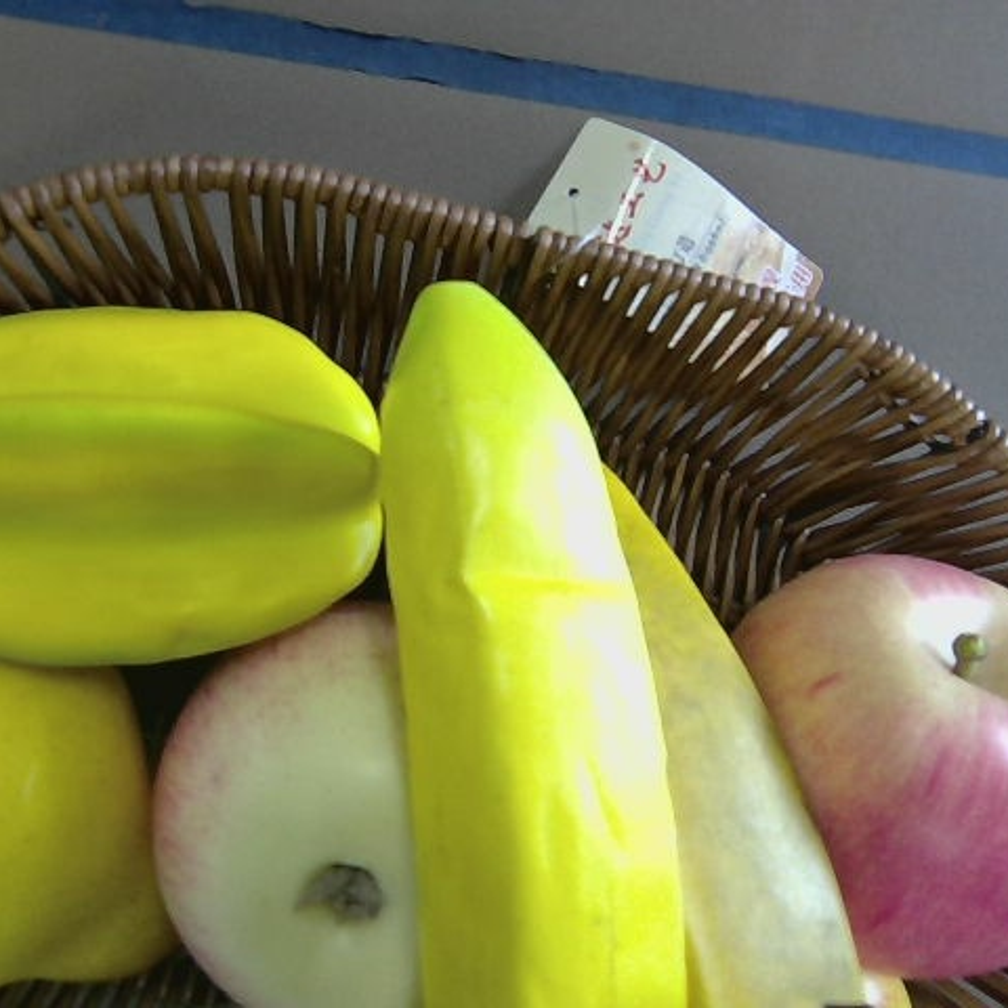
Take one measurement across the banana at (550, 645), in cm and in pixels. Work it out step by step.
Actual size ≈ 3.6 cm
Endpoints: (402, 657), (641, 638)
Size in the image = √((641 − 402)² + (657 − 638)²) = 240 px
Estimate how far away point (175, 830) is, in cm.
17.1
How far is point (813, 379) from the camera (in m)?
0.212
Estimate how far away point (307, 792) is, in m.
0.163
